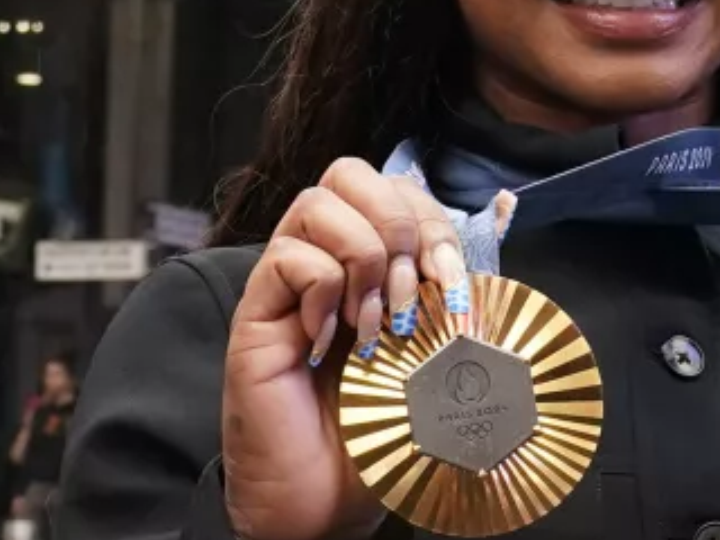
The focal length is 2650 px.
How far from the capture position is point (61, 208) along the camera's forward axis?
17727 mm

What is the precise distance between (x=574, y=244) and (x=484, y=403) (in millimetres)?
372

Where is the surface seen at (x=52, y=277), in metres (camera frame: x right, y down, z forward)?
(-1.83, 0.04, 16.21)

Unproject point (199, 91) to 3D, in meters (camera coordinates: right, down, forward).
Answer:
(-1.09, -1.23, 18.33)

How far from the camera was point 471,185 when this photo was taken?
4.39 feet

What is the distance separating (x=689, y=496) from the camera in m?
1.24

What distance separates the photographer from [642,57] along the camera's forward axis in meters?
1.29

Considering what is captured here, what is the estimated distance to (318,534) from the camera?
1.07 m

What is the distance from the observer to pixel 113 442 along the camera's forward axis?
127 cm

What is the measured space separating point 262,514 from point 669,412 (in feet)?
0.90

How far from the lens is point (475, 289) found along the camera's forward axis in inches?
39.4

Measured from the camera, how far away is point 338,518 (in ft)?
3.50

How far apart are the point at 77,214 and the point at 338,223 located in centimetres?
1687

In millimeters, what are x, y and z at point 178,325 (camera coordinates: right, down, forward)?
(-87, 27, 1299)

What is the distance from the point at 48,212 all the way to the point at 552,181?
1671 cm

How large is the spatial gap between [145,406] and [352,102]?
208 mm

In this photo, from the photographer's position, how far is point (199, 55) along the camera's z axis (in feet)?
60.3

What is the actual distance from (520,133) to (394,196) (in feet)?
1.08
